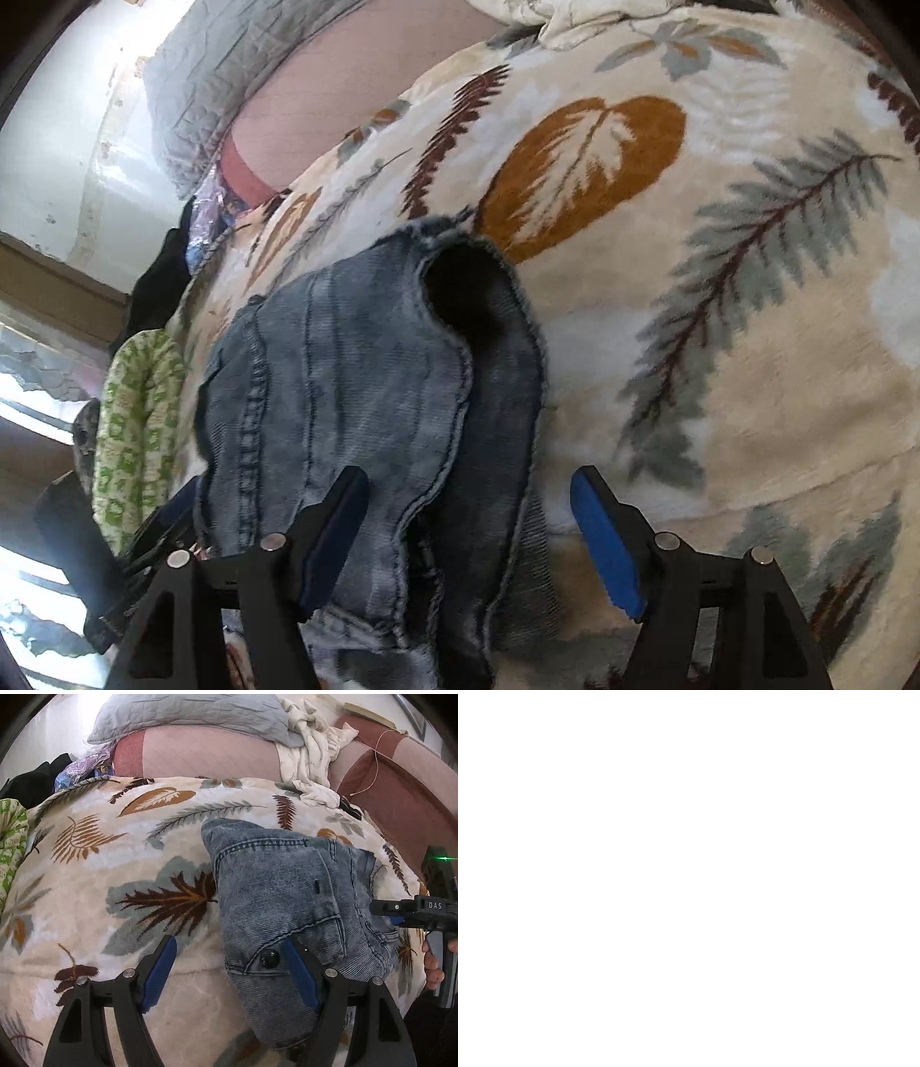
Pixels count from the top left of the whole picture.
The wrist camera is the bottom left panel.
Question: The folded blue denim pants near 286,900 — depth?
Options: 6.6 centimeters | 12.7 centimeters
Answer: 12.7 centimeters

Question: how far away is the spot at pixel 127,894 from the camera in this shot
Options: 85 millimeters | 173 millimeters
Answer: 173 millimeters

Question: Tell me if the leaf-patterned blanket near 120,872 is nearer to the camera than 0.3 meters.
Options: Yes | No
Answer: Yes

